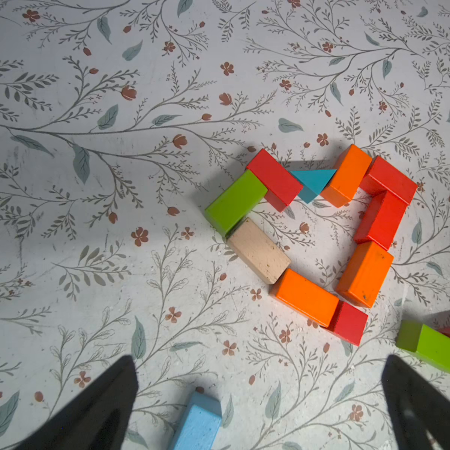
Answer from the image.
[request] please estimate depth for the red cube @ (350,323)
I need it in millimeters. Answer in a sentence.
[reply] Relative to the camera, the red cube @ (350,323) sits at a depth of 245 millimeters.
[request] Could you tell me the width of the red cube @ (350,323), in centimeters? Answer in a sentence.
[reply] To grasp the red cube @ (350,323), the gripper must open about 3.3 centimeters.
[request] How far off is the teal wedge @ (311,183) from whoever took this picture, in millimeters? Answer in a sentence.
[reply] In camera coordinates, the teal wedge @ (311,183) has a depth of 271 millimeters.
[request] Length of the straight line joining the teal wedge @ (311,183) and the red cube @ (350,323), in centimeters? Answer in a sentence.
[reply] Measured in 3D, the distance from the teal wedge @ (311,183) to the red cube @ (350,323) is 13.8 centimeters.
